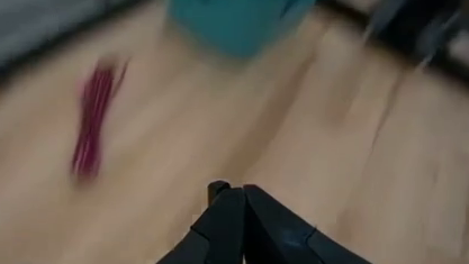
Along the approach direction, how far is the teal bin at [253, 12] past the fingertips?
36.6 cm
The teal bin at [253, 12] is the target. How far do I shift sideways and vertically to align?
right by 3.7 cm, up by 5.2 cm
